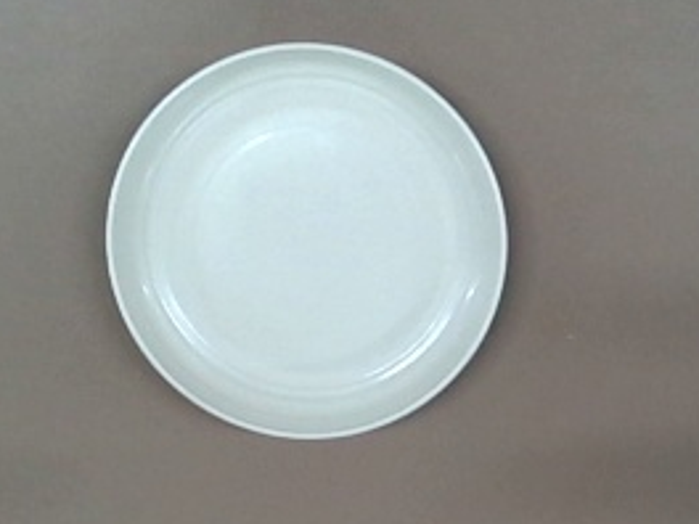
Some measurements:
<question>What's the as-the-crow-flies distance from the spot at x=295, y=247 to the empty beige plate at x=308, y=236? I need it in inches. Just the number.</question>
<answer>0.3</answer>
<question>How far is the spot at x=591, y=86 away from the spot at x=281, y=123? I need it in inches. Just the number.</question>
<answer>6.2</answer>
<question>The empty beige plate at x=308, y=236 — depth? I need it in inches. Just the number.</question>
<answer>21.0</answer>
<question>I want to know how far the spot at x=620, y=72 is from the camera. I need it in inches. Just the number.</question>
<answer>20.5</answer>
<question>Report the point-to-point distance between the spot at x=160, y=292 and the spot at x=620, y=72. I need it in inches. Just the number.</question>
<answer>10.2</answer>
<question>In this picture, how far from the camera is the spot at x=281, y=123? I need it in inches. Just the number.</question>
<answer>20.7</answer>
